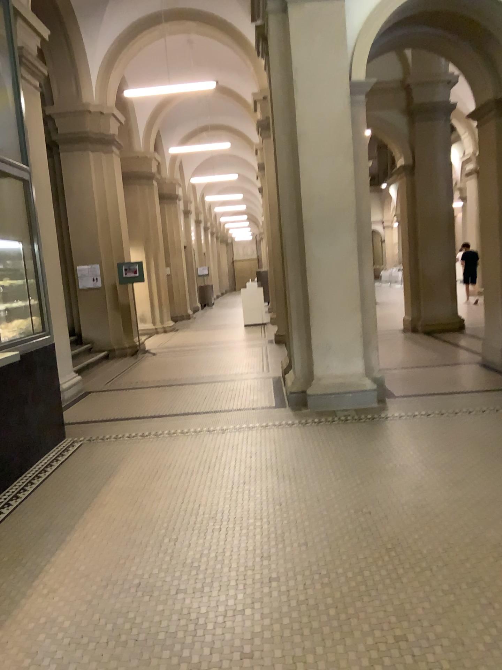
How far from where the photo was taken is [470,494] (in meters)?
3.29

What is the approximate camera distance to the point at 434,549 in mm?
2713

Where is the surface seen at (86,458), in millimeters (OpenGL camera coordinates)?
(-1358, -1023, -4551)

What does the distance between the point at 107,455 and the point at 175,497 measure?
1.16 metres

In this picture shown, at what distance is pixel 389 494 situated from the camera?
3400 mm

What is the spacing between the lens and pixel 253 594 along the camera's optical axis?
2480 millimetres

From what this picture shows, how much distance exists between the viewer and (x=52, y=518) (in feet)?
11.4

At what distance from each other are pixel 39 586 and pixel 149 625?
706 millimetres

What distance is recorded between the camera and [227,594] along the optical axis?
8.20ft

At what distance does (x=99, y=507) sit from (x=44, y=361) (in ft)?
5.79

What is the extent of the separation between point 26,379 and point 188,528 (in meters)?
2.21

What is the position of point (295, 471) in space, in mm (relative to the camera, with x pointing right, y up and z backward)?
(308, -979, -3941)

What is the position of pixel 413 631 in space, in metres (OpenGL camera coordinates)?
(0.62, -1.15, -2.15)

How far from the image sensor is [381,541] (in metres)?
2.83

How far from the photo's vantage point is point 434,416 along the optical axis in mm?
4977

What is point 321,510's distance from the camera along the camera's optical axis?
10.7ft
